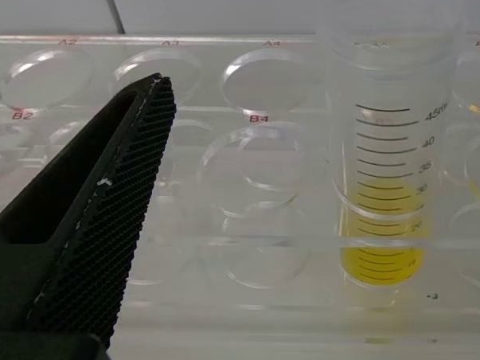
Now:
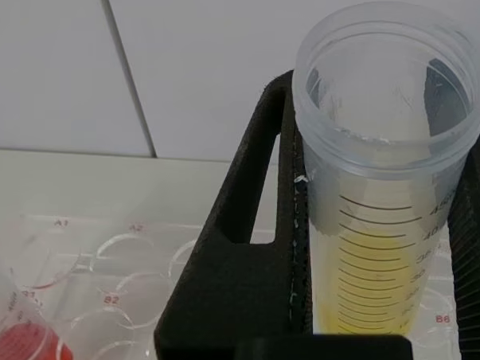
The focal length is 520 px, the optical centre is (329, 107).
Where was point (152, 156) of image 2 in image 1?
[119, 32]
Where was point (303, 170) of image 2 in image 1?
on the gripper
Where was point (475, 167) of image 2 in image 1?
on the gripper
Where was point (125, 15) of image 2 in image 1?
out of view
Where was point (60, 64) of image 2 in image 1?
out of view
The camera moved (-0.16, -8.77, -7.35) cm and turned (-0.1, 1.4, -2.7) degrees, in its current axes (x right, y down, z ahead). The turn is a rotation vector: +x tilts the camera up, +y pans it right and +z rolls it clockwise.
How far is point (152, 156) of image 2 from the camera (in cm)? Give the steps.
Match in image 1: (119, 32)
Lens distortion: small
Without the rotation = (119, 32) rotated by (0.1, -1.4, 2.7) degrees = (108, 20)
Shift in y = 20 - 156 = -136 px
Pixels from centre = 20 - 107 = -87 px
Depth = (focal length * move down - pixels from centre * move ahead) / shift = (520 * (-8.77) - (-87) * (-7.35)) / (-136) = (-4560.4 - 639.45) / (-136) = -5199.85 / (-136) = 38.2 cm
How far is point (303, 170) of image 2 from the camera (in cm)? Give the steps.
Match in image 1: it moves with the camera, so can't triangulate
Depth by eye ~ 10.1 cm
